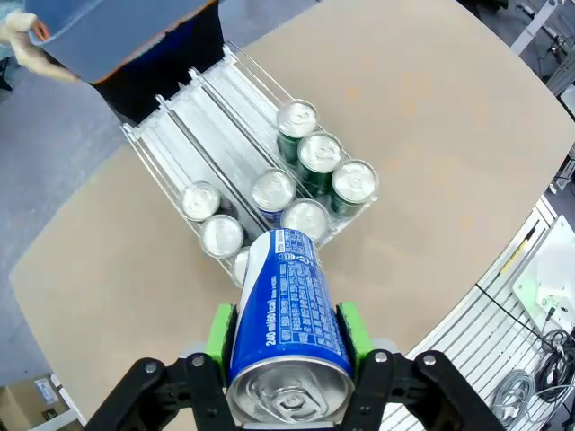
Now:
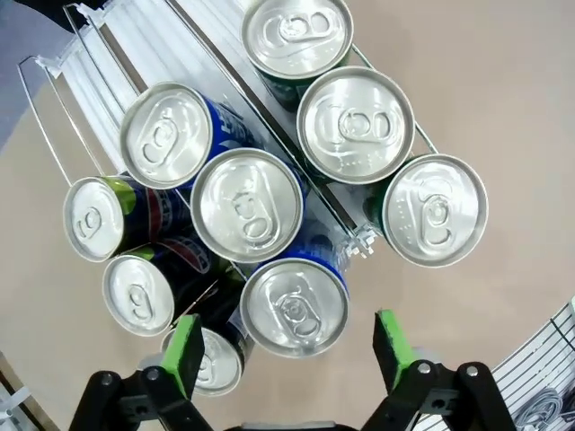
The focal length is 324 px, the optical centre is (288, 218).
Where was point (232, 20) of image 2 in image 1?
[255, 114]
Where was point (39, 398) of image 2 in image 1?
[77, 394]
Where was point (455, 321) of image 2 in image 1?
[402, 284]
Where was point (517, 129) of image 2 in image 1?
[424, 163]
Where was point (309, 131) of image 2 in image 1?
[304, 156]
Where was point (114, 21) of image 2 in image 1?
[179, 109]
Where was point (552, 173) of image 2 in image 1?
[453, 186]
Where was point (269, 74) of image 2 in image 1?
[287, 136]
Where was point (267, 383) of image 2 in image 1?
hidden
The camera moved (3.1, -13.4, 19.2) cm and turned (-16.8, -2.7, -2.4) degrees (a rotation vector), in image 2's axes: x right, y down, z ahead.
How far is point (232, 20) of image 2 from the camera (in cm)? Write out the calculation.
In image 1: (255, 114)
Lens distortion: too large to triangulate
Depth ≈ 26.0 cm
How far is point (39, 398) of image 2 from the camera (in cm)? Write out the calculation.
In image 1: (77, 394)
Lens distortion: too large to triangulate
Depth ≈ 36.8 cm
